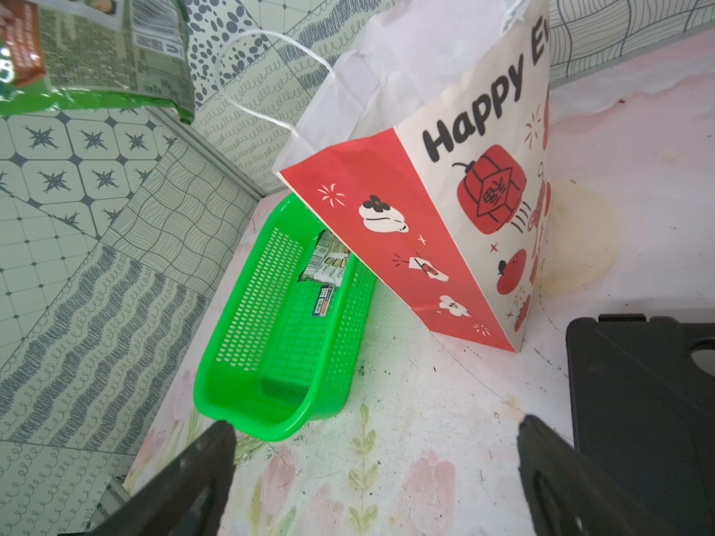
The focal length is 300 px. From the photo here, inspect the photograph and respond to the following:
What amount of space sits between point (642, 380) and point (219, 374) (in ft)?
1.66

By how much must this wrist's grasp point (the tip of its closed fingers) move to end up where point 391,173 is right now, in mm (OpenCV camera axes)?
(15, -102, 83)

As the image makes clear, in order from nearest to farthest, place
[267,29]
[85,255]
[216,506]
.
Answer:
[216,506] → [267,29] → [85,255]

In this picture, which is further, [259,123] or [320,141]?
[259,123]

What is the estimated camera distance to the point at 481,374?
324 mm

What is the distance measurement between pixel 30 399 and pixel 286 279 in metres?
0.50

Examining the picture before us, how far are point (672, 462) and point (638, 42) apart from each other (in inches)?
20.47

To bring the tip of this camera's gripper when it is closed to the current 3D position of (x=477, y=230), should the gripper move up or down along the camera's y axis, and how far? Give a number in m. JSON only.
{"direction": "up", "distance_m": 0.073}

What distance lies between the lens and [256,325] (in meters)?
0.54

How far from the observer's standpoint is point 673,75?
1.142ft

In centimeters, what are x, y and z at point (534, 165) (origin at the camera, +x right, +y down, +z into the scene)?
(12.2, -6.6, 19.9)

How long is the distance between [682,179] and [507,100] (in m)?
0.29

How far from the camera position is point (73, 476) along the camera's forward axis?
61.7cm

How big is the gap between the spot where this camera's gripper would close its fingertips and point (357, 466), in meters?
0.31

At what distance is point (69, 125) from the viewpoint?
2.131 feet

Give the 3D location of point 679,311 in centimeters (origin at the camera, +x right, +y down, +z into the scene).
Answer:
(28.3, 3.6, 25.0)

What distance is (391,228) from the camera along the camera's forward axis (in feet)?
0.79

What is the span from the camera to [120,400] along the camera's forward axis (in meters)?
0.68

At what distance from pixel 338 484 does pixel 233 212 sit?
0.77 meters

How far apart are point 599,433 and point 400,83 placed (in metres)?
0.34

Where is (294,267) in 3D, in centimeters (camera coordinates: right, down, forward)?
(-12.4, -0.1, 61.0)

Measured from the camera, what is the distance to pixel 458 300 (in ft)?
0.97

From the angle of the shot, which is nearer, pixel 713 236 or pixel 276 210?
pixel 713 236

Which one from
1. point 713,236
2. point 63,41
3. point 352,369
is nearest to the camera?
point 63,41

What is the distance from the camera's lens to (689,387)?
0.18 metres

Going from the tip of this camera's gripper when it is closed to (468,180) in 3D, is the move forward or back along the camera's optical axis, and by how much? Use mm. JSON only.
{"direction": "forward", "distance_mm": 78}

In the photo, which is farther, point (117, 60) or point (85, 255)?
point (85, 255)
